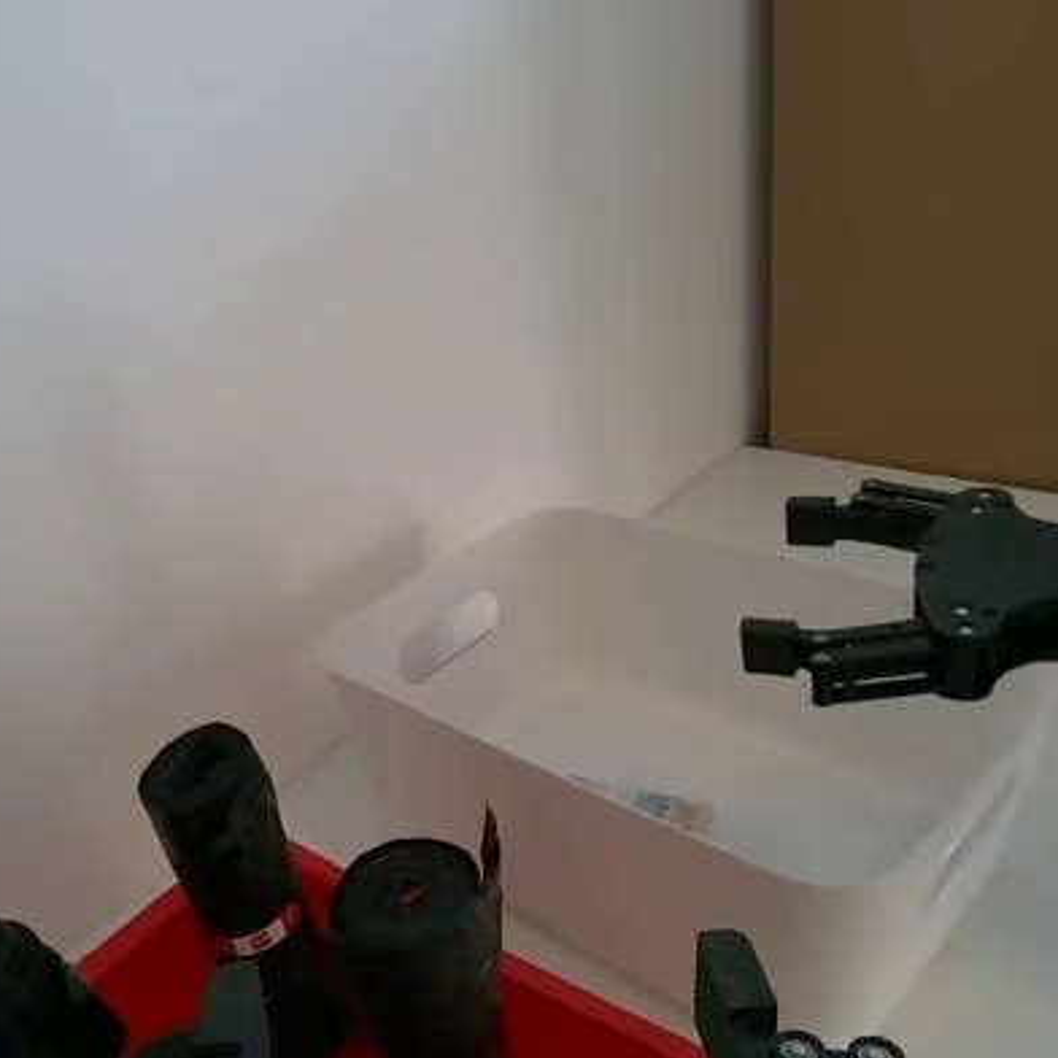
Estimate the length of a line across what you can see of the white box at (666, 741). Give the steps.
Actual span ≈ 21.8 cm
Edges: (557, 932), (775, 553)
Span in pixels = √((775 - 557)² + (932 - 553)²) = 437 px
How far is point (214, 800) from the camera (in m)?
0.37
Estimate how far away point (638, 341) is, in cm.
78.5
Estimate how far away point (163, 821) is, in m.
0.37
